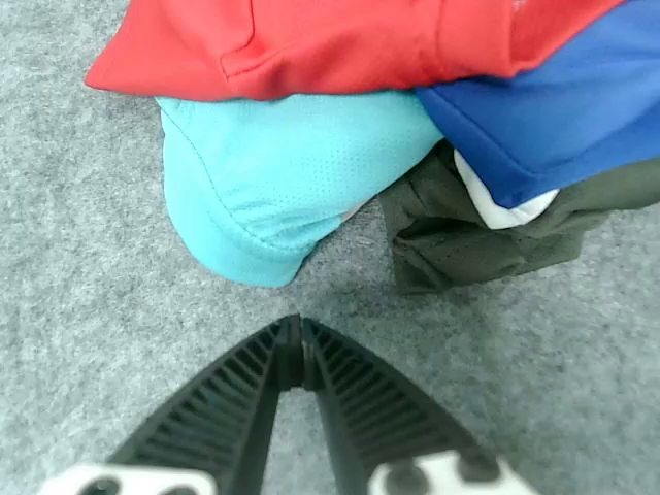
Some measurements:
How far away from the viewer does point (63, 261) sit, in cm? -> about 17.7 centimeters
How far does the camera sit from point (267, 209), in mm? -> about 130 millimeters
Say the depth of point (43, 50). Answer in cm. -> about 21.0 centimeters
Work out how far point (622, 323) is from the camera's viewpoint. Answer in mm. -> about 151 millimeters
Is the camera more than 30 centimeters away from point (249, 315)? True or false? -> false
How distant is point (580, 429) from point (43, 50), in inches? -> about 10.2 inches
